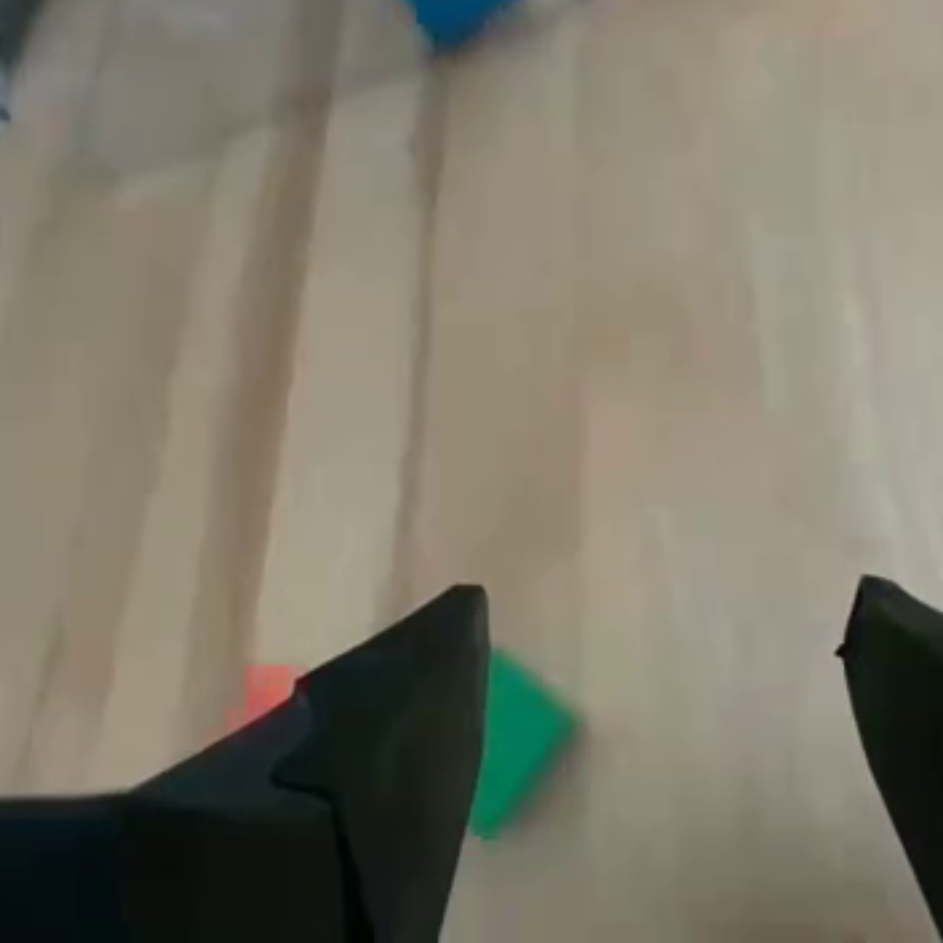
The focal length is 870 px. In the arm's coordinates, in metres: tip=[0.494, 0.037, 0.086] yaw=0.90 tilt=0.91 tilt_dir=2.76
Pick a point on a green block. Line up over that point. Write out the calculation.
Green block: at (530, 719)
Going straight down, the gripper lands at: (789, 741)
Offset right in the image ≈ -0.049 m
Offset up in the image ≈ 0.003 m
Image right, in the arm's axes = (cos(yaw), sin(yaw)) = (cos(0.90), sin(0.90)) = (0.622, 0.783)
Image up, in the arm's axes = (-sin(yaw), cos(yaw)) = (-0.783, 0.622)
Move = offset right * image right + offset up * image up = -0.049 * (0.622, 0.783) + 0.003 * (-0.783, 0.622) = (-0.033, -0.037) m
New position = tip + move = (0.494, 0.037) + (-0.033, -0.037) = (0.461, 0.000) m
Distance to move = sqrt((-0.033)^2 + (-0.037)^2) = 0.050 m
Lined up already (within 0.02 m)? 0.050 >= 0.02, so no
